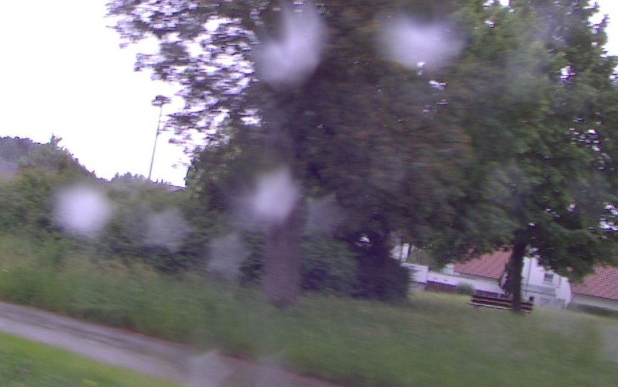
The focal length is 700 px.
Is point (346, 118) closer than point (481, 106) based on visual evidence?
Yes

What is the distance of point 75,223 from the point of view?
1282 cm

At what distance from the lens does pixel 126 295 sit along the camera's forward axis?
868 centimetres

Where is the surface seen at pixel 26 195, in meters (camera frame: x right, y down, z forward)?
(-5.54, 0.05, 13.33)

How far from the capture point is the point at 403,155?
8.96 metres

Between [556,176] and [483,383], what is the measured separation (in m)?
14.5

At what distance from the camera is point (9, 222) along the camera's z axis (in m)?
12.9

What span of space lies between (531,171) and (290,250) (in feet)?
39.6

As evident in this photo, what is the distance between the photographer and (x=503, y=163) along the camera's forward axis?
14.8 m

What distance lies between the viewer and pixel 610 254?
822 inches

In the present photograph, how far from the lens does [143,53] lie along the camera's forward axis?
30.5 feet

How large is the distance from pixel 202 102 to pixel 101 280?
9.32 ft

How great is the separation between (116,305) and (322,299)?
3.74m

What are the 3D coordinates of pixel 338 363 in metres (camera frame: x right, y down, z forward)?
(0.29, 1.65, 7.09)

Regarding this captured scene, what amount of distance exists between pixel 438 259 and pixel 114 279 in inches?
610

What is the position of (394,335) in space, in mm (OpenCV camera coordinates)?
(990, 1604, 8262)

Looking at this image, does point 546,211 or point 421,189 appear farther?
point 546,211

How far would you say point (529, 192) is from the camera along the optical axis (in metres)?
19.8

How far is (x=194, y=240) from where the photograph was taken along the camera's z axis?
1284cm

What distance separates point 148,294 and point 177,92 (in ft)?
8.80

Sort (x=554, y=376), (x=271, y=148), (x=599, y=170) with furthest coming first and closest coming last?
(x=599, y=170) > (x=271, y=148) > (x=554, y=376)

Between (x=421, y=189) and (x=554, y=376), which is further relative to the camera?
(x=421, y=189)

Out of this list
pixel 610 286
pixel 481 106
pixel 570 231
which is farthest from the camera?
pixel 610 286
